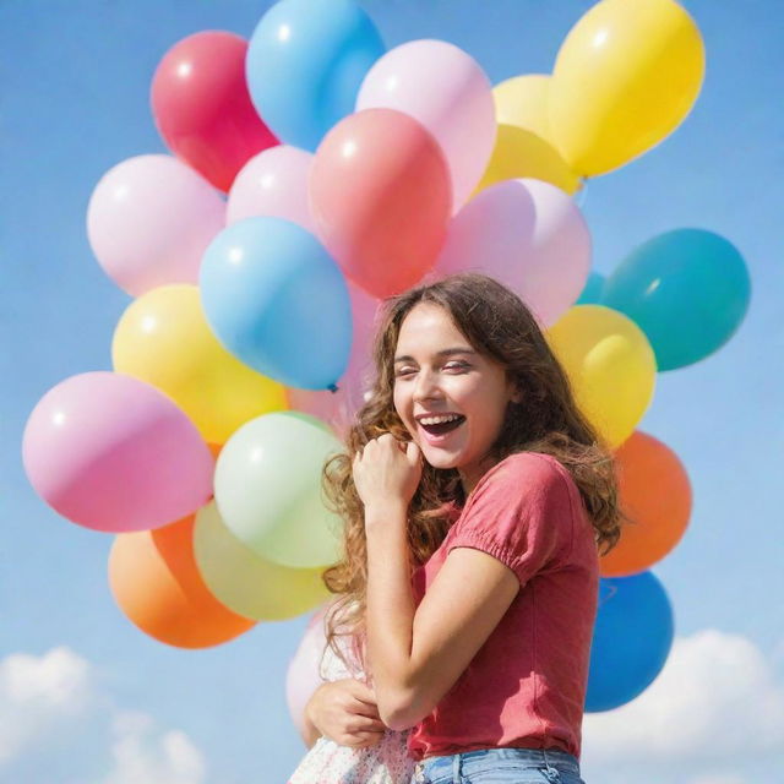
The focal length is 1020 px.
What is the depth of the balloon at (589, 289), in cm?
440.2
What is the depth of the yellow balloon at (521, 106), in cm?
448.0
